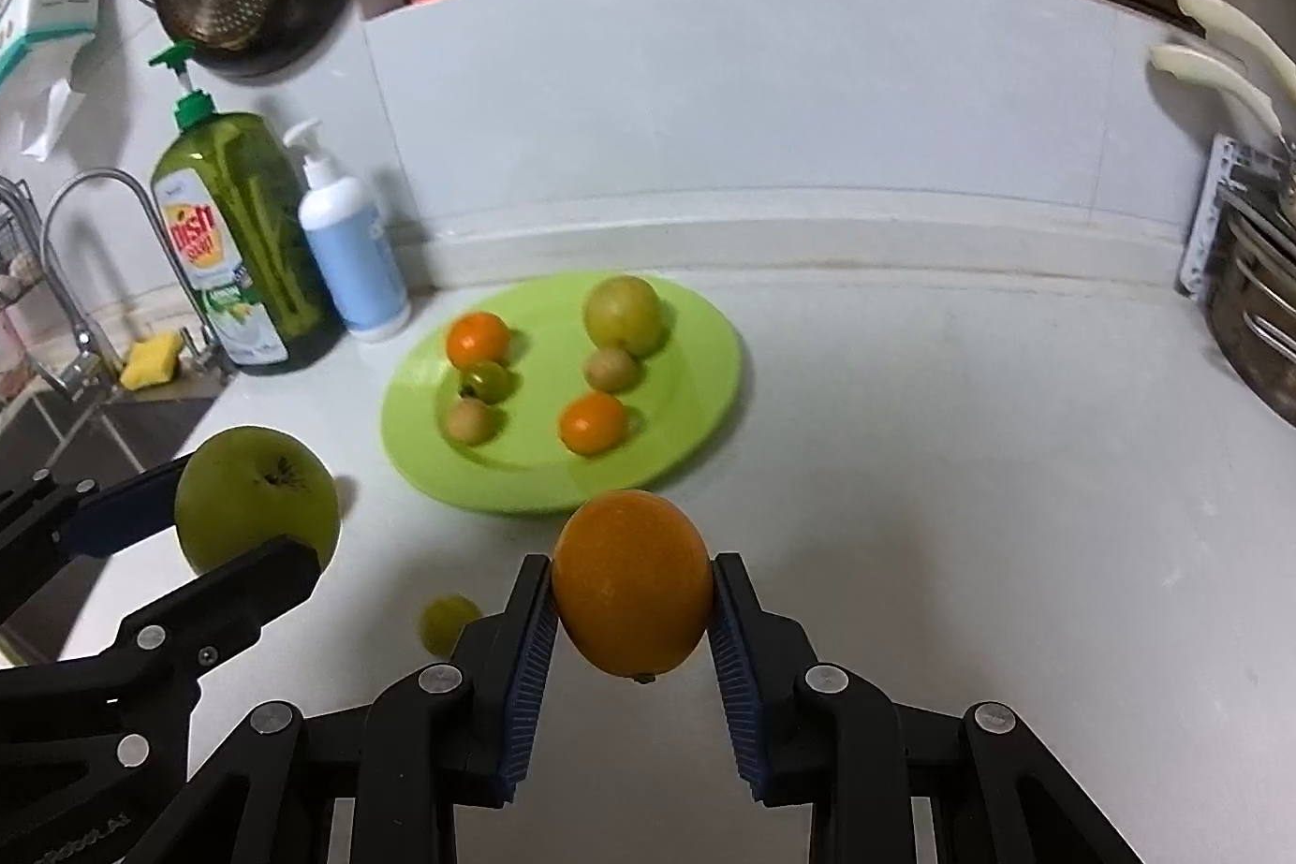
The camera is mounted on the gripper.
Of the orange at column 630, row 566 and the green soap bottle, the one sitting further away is the green soap bottle.
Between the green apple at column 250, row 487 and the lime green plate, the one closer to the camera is the green apple.
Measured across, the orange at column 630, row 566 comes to three centimetres.
